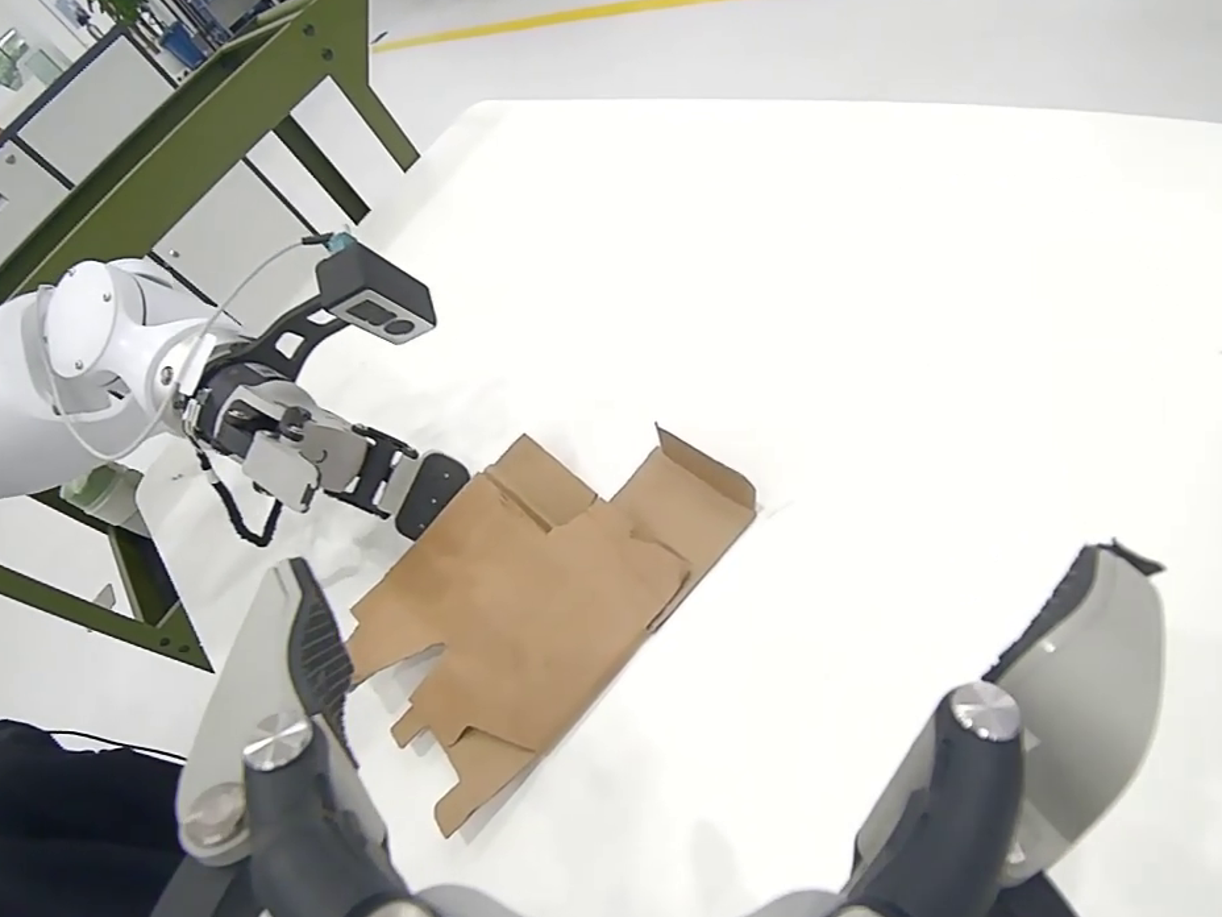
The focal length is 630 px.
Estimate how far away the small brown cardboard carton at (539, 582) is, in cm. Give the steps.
Real span ≈ 22.3 cm
Edges: (396, 741), (672, 436)
Span in the image = √((672 − 396)² + (741 − 436)²) = 411 px
Depth = focal length × real span ÷ span in the image = 630 × 22.3 ÷ 411 = 34.2 cm
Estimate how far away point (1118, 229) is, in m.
0.29
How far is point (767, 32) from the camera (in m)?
1.85
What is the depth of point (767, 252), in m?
0.40
